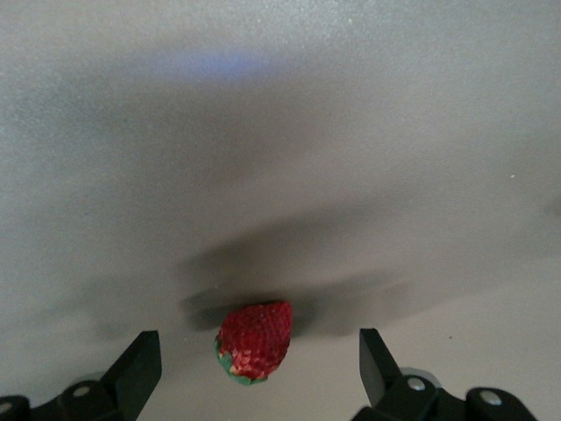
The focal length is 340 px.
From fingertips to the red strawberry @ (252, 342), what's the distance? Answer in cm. The fingertips are 1.9 cm from the red strawberry @ (252, 342).
